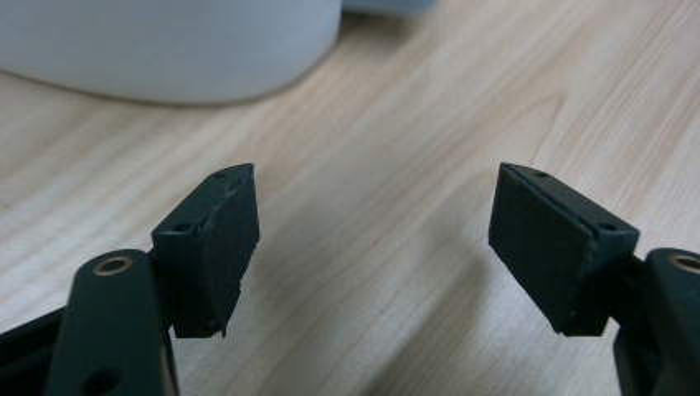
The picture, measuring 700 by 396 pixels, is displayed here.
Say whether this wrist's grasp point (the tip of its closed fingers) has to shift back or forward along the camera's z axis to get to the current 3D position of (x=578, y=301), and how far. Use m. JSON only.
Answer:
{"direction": "back", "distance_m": 0.041}

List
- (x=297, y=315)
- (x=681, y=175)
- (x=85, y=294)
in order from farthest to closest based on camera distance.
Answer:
(x=681, y=175), (x=297, y=315), (x=85, y=294)

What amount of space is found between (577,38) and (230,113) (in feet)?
0.488

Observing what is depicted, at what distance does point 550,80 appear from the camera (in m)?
0.143

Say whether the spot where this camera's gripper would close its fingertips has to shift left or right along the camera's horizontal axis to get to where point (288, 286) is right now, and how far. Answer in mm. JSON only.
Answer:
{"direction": "left", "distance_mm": 28}

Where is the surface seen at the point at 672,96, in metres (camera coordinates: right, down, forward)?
(0.129, -0.041, 0.142)

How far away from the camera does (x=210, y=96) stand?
124mm

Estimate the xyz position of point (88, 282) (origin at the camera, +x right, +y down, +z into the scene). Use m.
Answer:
(-0.045, 0.015, 0.061)

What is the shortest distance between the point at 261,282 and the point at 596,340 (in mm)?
97

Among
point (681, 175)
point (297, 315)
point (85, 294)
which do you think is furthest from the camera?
point (681, 175)

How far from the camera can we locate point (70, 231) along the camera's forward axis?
109 millimetres

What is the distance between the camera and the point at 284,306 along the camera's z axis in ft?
0.335

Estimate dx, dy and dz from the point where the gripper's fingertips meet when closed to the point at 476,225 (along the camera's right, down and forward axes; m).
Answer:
(0.031, 0.007, 0.004)

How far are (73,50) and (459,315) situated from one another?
0.464 feet

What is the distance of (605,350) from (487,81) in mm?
100

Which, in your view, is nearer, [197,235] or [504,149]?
[197,235]

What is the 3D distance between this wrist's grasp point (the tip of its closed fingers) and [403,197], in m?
0.010

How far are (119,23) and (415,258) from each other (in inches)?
4.22

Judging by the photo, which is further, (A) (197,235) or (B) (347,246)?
(B) (347,246)

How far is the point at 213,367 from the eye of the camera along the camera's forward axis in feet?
0.310

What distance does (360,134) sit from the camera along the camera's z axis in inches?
5.04

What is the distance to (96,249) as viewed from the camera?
0.107 metres

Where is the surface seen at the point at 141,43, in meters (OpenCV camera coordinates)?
(-0.061, -0.045, 0.103)

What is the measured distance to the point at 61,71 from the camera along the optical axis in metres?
0.120

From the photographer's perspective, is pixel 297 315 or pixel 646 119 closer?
pixel 297 315

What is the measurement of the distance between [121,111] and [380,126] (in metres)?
0.094

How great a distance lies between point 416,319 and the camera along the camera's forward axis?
0.334ft
